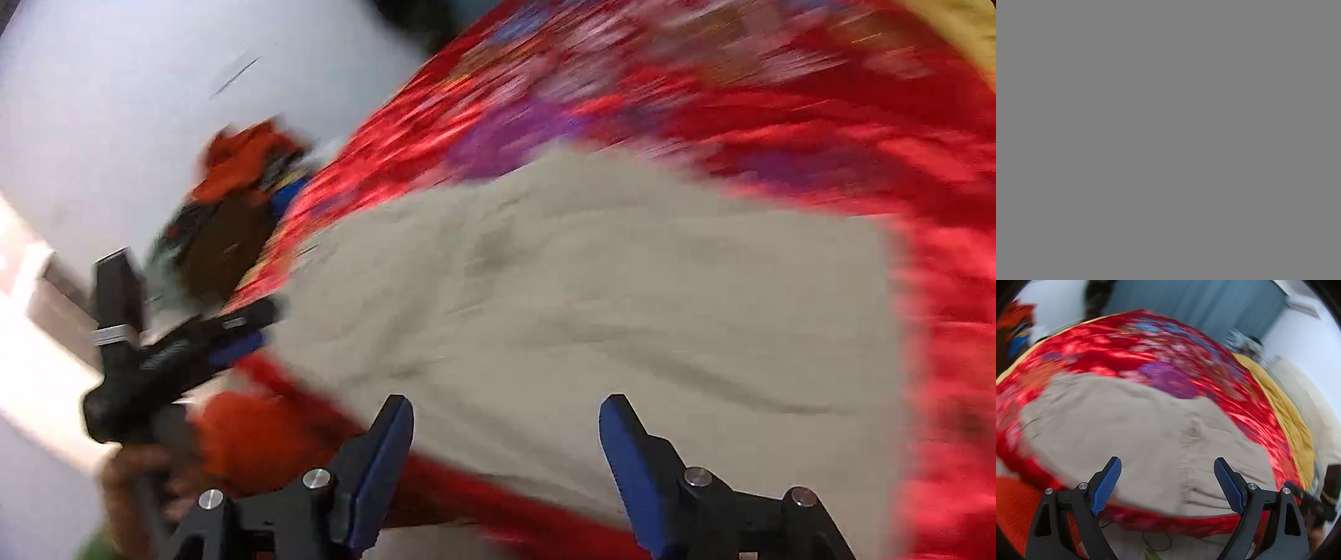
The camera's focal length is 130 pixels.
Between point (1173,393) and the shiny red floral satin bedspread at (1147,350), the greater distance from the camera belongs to the shiny red floral satin bedspread at (1147,350).
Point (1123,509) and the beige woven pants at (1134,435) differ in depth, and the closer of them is point (1123,509).
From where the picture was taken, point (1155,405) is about 258 millimetres away.
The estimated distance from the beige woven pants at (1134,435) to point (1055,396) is 164 millimetres.
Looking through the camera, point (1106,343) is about 354 millimetres away.
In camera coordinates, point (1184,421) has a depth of 274 millimetres.
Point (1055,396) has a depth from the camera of 170 millimetres.
